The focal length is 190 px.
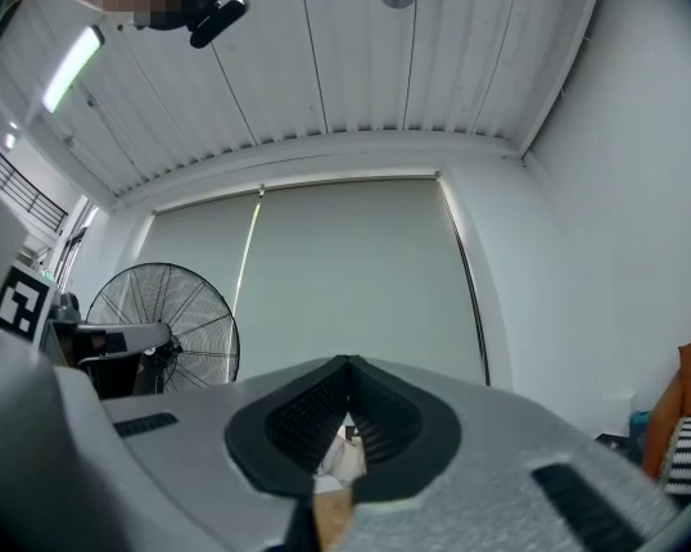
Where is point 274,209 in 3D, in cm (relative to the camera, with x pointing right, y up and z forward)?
(-66.8, 61.0, 167.6)

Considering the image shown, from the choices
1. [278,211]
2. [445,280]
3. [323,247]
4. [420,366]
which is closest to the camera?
[420,366]

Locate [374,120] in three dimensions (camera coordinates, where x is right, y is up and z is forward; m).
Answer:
(0.267, 1.454, 1.465)

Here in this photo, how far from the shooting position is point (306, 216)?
1617mm

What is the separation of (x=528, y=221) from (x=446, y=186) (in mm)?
790

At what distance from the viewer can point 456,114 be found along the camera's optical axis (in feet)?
4.333

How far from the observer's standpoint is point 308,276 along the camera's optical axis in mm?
1413

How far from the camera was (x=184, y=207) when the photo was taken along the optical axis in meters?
1.875

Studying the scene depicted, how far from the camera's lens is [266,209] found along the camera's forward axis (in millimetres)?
1683

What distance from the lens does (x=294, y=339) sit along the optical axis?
126.4 centimetres

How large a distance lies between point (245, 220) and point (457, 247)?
75.06 inches

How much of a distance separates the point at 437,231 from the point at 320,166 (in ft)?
4.027

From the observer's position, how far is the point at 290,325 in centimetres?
129.8

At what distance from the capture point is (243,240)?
159.8 cm

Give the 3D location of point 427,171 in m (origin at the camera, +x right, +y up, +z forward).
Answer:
(0.805, 1.023, 1.649)

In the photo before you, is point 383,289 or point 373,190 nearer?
point 383,289

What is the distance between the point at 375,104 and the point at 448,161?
0.844 m

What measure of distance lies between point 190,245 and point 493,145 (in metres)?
3.295

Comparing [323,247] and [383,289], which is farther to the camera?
[323,247]

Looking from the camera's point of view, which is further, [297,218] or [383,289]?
[297,218]

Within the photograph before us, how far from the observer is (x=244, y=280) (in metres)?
1.443

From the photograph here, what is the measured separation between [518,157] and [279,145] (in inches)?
101.04

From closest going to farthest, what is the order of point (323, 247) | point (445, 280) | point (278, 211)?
point (445, 280)
point (323, 247)
point (278, 211)
